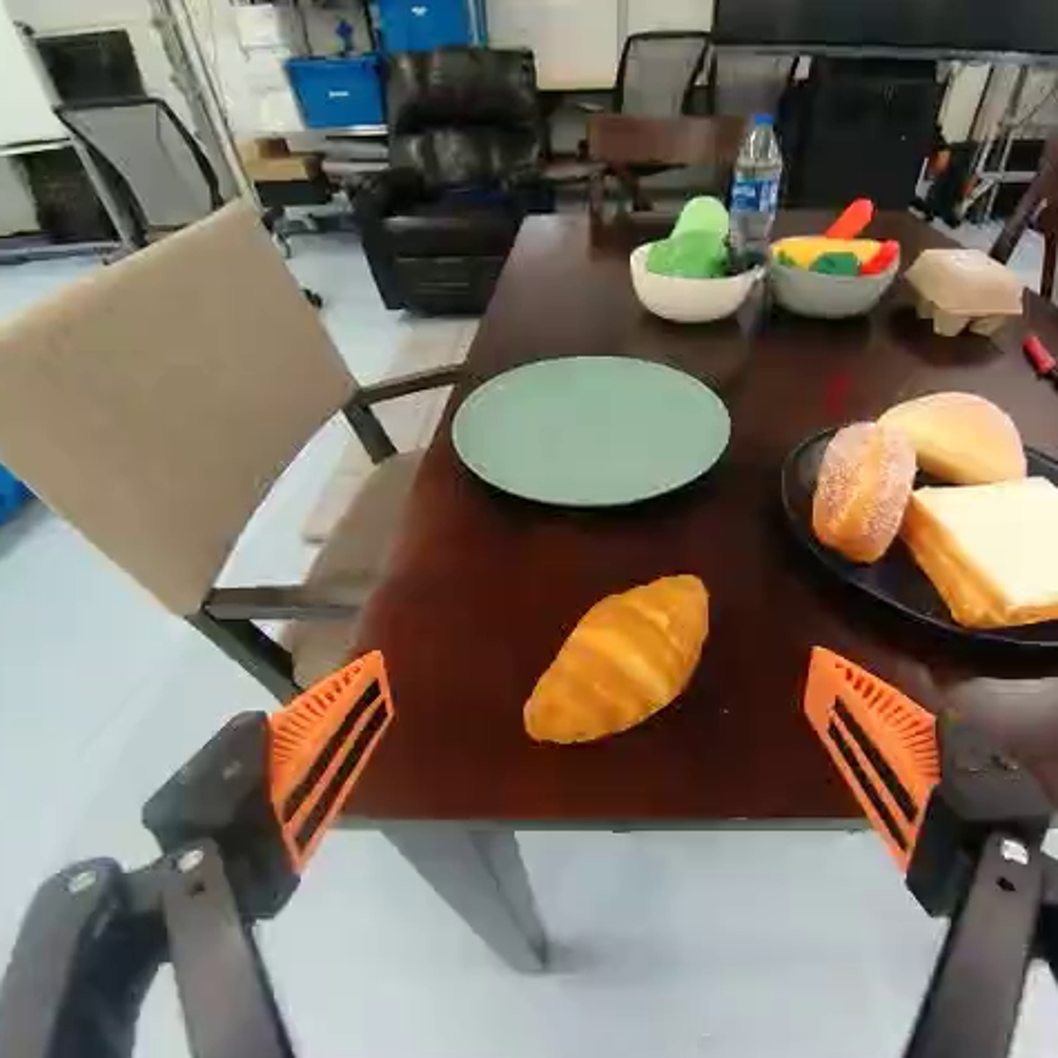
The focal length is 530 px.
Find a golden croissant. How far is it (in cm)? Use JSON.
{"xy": [629, 658], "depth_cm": 28.5}
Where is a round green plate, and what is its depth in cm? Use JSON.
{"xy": [573, 428], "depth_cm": 50.9}
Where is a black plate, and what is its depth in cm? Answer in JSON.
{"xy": [896, 580], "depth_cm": 37.1}
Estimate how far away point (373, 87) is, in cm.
264.4
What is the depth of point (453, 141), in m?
2.46
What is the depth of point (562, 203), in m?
3.09
